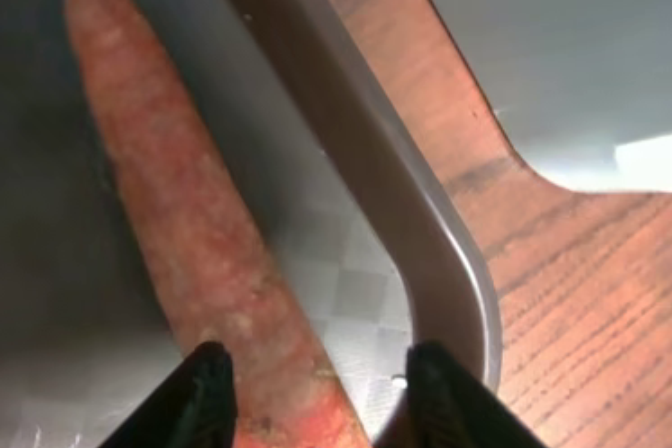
1. Would the gripper have to move left or right to meet the carrot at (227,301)?
Left for the carrot.
2. How far forward must the end effector still travel before its fingertips come level with the carrot?
The carrot: 1.5 cm.
3. What's the image-vertical offset of the carrot from the gripper's line in the wrist camera?
A correction of 0.2 cm up.
